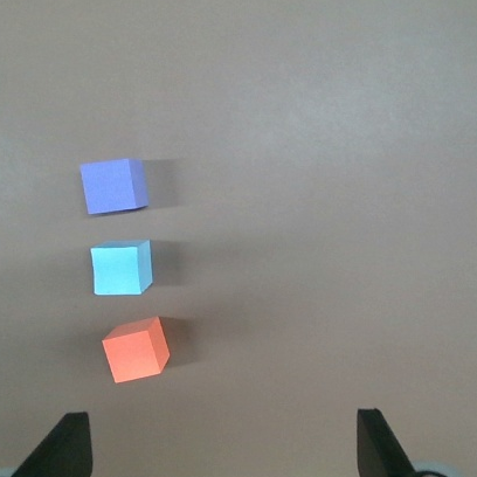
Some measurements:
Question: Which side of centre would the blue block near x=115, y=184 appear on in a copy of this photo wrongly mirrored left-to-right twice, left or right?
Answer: Left

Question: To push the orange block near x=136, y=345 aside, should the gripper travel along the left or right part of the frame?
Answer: Left

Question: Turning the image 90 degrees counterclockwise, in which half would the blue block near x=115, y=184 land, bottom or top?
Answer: Bottom

